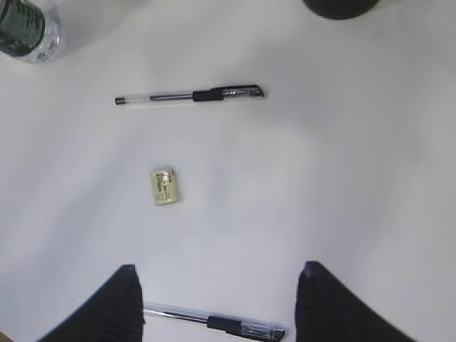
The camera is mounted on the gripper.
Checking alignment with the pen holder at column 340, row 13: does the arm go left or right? right
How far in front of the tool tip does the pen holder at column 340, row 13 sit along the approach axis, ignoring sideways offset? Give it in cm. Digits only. 29.7
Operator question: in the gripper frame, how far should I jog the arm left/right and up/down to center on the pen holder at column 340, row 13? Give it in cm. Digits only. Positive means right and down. 11.5, -6.0
